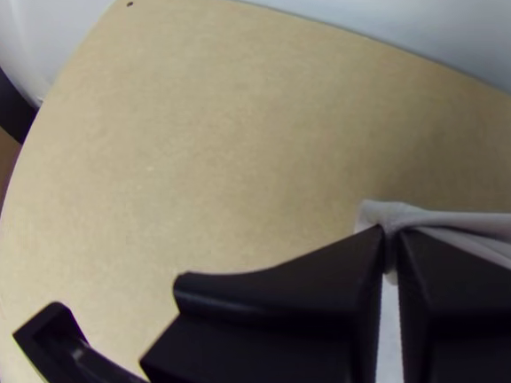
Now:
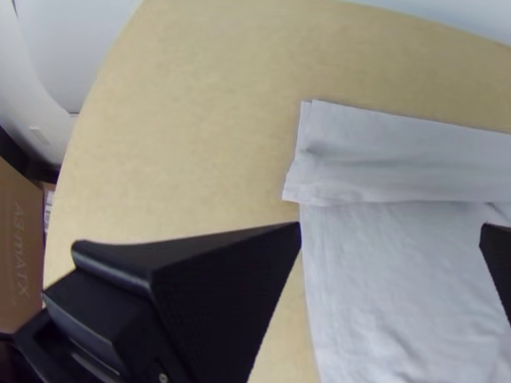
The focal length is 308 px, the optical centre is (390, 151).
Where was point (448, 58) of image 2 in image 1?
out of view
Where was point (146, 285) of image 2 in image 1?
on the gripper
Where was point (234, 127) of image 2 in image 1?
hidden
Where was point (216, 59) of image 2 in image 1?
[180, 183]
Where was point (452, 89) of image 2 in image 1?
out of view
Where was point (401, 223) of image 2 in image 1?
out of view
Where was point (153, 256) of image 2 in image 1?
on the gripper
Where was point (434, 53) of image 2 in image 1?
out of view
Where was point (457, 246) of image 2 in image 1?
out of view
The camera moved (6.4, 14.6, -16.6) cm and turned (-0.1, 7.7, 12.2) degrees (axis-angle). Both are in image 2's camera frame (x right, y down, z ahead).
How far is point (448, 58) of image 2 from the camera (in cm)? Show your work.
In image 1: out of view, so can't triangulate
Depth by eye ≈ 42.7 cm
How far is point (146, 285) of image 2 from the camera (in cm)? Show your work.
In image 1: it moves with the camera, so can't triangulate
Depth by eye ≈ 3.5 cm
